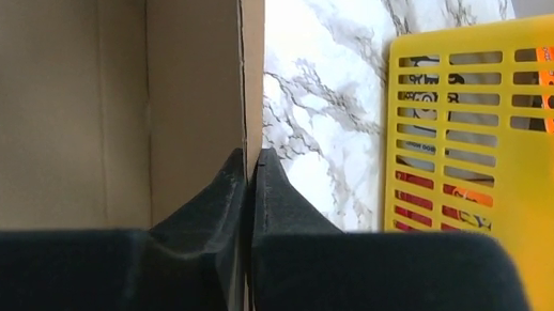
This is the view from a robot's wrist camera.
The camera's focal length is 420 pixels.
Which sideways direction, as seen in the image, moves the gripper toward the basket located at (499,106)?
Answer: Right.
Name the horizontal side of the gripper, as seen in the picture, where the cardboard located at (93,71) is.
Answer: Left.
Along the gripper's pointing axis, does a displacement of 6 inches bring the fingertips beyond the plane level with the cardboard located at (93,71)?
Answer: Yes.
